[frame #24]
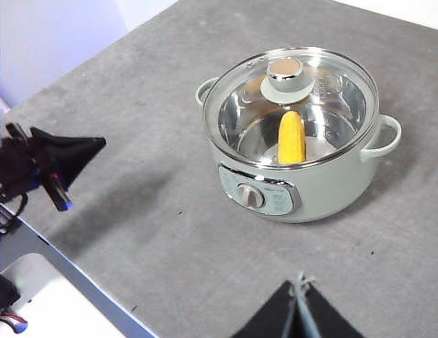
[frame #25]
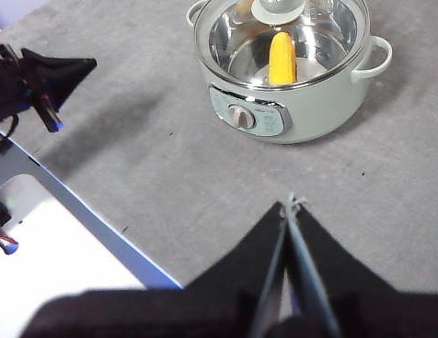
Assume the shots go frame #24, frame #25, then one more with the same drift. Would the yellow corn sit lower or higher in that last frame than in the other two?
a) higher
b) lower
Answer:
a)
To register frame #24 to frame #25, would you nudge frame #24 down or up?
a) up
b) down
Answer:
a)
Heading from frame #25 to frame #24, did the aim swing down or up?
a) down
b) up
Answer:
b)
